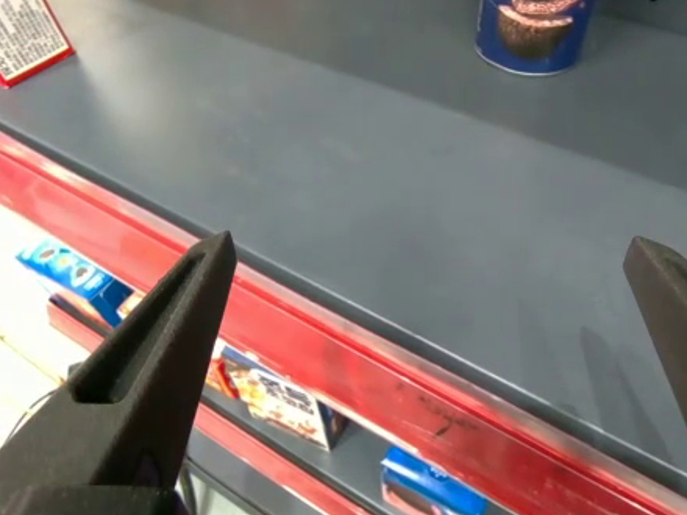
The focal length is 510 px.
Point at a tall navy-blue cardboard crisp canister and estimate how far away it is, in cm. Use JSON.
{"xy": [533, 16], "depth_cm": 28.4}
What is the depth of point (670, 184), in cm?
24.8
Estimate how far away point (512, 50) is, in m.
0.300
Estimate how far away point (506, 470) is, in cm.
18.8
